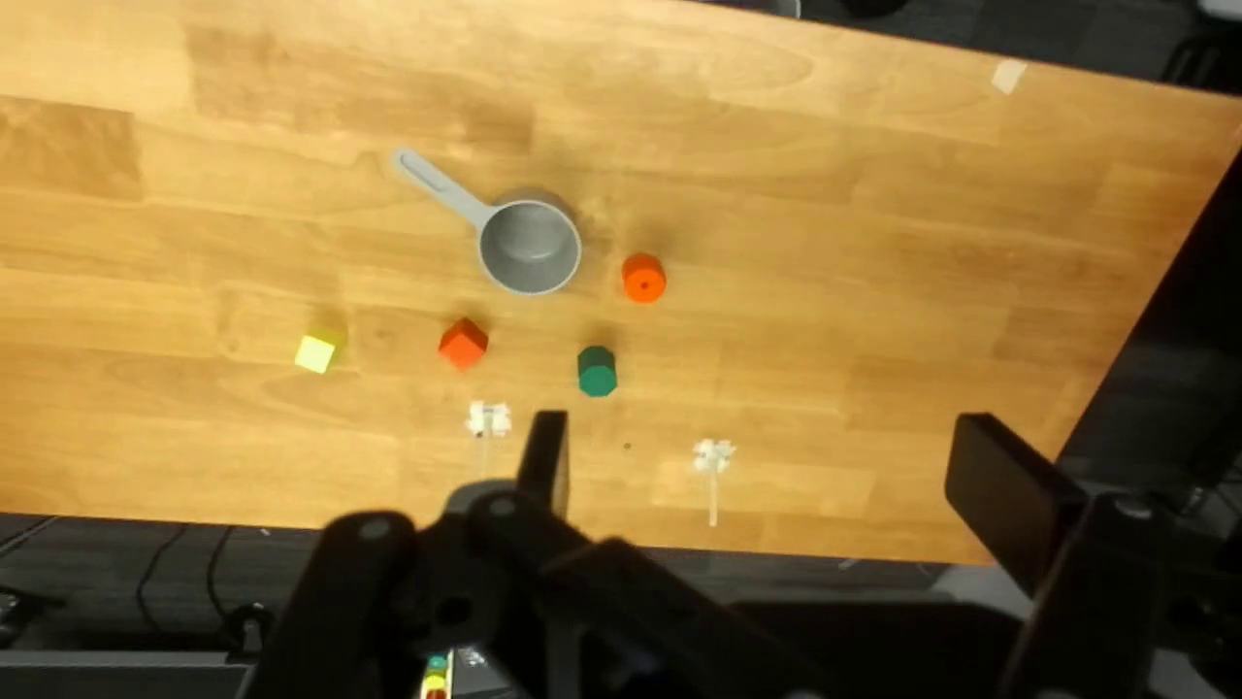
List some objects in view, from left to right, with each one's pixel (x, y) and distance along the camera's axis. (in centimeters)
1. yellow cube: [315, 354], 66.1 cm
2. gray measuring cup: [529, 243], 65.0 cm
3. green hexagonal block: [597, 367], 68.4 cm
4. orange cylinder block: [644, 280], 63.6 cm

